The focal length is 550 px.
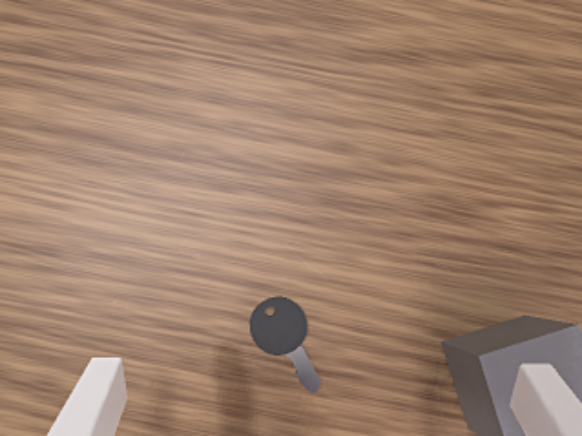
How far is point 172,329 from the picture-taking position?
0.211m

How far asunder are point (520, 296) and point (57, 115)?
0.197 m

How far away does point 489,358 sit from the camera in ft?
0.607

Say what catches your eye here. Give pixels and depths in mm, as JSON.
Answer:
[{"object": "key", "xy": [285, 336], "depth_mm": 212}, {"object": "block", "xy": [495, 371], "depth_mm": 185}]

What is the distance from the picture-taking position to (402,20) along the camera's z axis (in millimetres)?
230

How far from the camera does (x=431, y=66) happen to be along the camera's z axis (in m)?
0.230

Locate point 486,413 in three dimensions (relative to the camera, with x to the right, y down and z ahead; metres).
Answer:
(0.068, 0.068, 0.193)

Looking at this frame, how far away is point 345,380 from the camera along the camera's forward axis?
0.215 m

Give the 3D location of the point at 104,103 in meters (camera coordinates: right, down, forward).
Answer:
(-0.074, -0.045, 0.217)

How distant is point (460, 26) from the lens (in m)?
0.232

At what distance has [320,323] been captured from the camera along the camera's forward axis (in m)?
0.217

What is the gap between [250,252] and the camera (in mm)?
217
